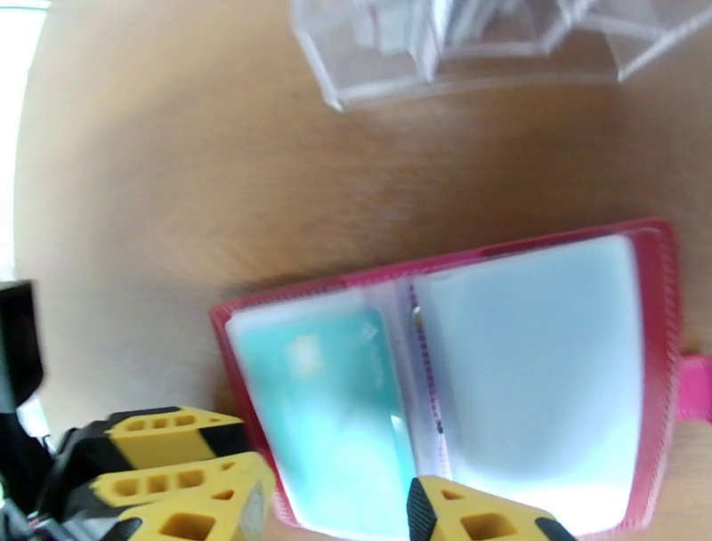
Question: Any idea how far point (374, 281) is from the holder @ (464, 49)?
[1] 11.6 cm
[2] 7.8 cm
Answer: 2

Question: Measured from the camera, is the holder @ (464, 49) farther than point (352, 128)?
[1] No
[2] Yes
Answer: 1

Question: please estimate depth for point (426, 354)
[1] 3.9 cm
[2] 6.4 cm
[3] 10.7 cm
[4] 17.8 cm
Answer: 3

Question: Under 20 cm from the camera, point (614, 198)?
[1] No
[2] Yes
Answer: 2

